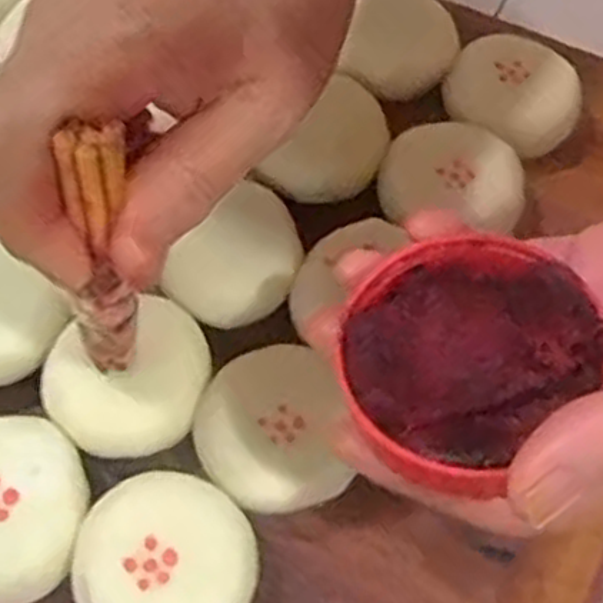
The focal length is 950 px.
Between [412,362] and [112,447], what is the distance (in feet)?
0.32

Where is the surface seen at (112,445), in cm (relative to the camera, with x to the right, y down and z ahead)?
(-5.5, 4.1, 28.7)

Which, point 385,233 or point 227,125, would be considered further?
point 385,233

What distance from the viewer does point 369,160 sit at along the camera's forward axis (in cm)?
34.0

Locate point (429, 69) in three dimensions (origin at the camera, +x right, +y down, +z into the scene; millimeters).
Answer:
(49, -89, 357)

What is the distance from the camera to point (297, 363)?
0.29m

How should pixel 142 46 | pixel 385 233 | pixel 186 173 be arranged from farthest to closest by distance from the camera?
pixel 385 233 > pixel 186 173 > pixel 142 46

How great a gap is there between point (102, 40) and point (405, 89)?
0.17 meters

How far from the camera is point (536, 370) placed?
236mm

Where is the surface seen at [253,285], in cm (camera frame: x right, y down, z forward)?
(-1.5, -0.6, 30.6)

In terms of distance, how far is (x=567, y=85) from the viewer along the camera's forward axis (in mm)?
349

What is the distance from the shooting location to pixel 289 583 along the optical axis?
294 mm

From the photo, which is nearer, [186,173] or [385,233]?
[186,173]

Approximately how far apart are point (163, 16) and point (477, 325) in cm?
11.4

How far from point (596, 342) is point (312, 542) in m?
0.11

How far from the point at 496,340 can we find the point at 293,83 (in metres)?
0.08

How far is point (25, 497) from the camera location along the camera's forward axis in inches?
10.82

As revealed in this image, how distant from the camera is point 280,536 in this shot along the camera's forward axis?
298 millimetres

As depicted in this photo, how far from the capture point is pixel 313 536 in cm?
29.9

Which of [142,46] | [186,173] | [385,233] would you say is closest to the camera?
[142,46]

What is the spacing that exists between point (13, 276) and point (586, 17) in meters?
1.55

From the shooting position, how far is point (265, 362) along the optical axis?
297 mm
